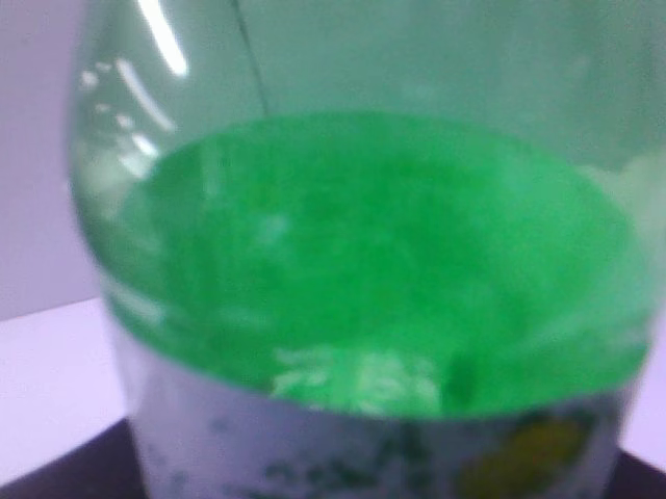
Input: Quick one: depth of pixel (3,22)? Use cm.
Output: The camera is 30.6 cm from pixel (3,22).
Input: At what distance from the camera does pixel (74,294) appear? Use cm.
Output: 39.7 cm, roughly.
Input: If you measured from the camera, would pixel (145,482) or pixel (647,444) be closer?
Output: That would be pixel (145,482).
